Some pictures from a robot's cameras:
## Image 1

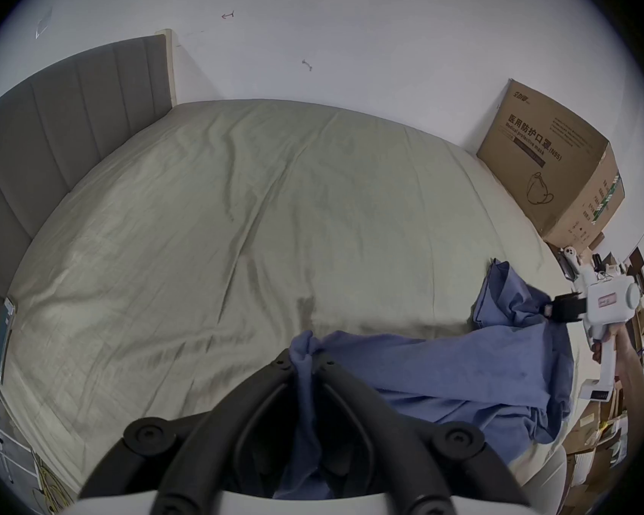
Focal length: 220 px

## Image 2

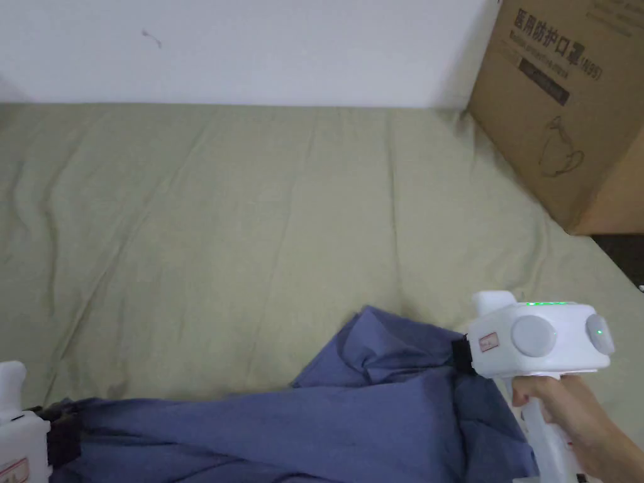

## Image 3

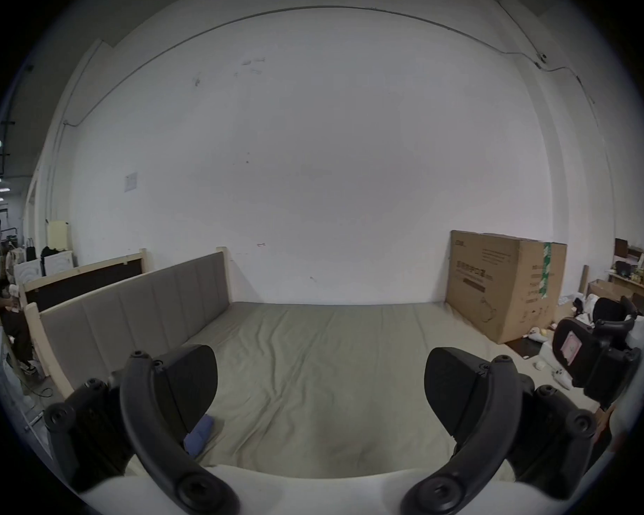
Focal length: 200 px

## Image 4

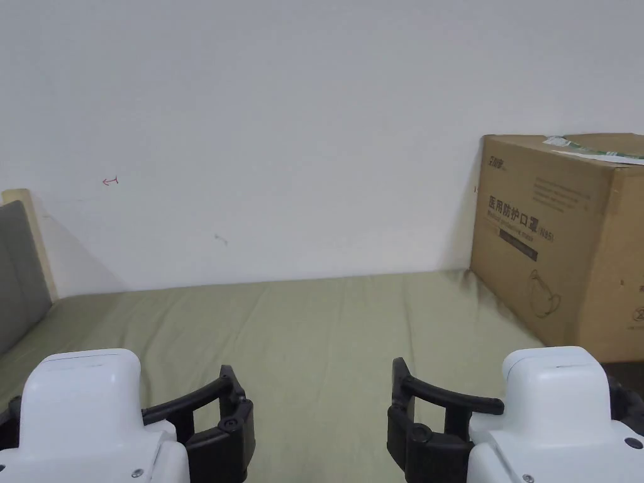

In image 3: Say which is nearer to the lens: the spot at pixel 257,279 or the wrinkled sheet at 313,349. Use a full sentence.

Looking at the spot at pixel 257,279 and the wrinkled sheet at 313,349, the camera sits closer to the wrinkled sheet at 313,349.

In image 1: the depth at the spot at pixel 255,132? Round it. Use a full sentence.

The spot at pixel 255,132 lies at roughly 18 in from the camera.

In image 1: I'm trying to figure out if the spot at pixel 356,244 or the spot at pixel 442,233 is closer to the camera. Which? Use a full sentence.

Comparing the spot at pixel 356,244 with the spot at pixel 442,233, the nearer to the camera is the spot at pixel 356,244.

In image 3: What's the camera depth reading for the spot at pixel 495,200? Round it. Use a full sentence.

Seen from the camera, the spot at pixel 495,200 lies at a depth of 42 in.

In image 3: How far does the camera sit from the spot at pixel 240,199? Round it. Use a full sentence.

Measured from the camera, the spot at pixel 240,199 is 47 in away.

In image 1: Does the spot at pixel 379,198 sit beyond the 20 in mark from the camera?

no

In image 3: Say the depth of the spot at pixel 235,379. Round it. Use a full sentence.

From the look of it, the spot at pixel 235,379 is 22 in from the camera.

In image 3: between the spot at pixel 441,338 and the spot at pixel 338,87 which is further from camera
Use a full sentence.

Looking at the spot at pixel 441,338 and the spot at pixel 338,87, the one further back is the spot at pixel 338,87.

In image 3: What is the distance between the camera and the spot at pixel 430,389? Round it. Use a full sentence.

From the lens, the spot at pixel 430,389 is about 3 in away.

